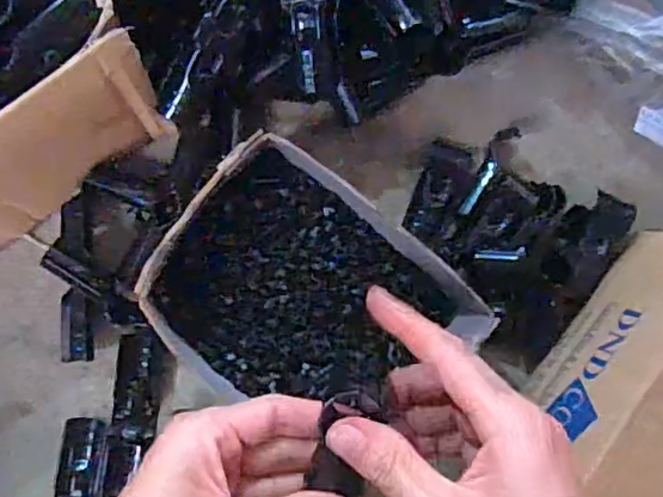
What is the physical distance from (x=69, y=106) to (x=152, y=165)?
8.5 cm

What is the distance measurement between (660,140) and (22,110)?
1.669 ft

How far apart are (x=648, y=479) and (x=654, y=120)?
0.31 metres

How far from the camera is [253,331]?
0.49 metres

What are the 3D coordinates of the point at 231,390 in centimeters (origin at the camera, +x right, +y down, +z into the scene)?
(-7.2, 10.0, 48.6)

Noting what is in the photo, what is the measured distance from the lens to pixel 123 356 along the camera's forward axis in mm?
503

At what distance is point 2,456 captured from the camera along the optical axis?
504mm

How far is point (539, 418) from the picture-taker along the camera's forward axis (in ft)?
0.92

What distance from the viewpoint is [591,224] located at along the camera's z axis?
53.8cm

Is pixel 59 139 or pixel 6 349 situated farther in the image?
pixel 6 349

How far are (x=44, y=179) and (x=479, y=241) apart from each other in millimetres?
325

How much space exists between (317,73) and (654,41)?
0.24 meters

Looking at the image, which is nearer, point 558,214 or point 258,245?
point 258,245

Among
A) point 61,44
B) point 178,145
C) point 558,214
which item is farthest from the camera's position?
point 558,214

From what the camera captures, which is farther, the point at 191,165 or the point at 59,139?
the point at 191,165

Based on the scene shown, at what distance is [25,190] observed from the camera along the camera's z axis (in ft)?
1.48

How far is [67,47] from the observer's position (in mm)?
383

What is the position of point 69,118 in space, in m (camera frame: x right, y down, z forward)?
(-0.166, -0.082, 0.415)

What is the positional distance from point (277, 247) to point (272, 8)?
16.7 cm

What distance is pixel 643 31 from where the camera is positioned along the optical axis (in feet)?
1.58

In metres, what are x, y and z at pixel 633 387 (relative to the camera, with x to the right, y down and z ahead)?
(0.189, 0.086, 0.434)

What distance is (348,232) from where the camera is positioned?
0.50 metres

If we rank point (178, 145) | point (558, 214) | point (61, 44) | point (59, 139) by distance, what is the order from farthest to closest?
1. point (558, 214)
2. point (178, 145)
3. point (59, 139)
4. point (61, 44)
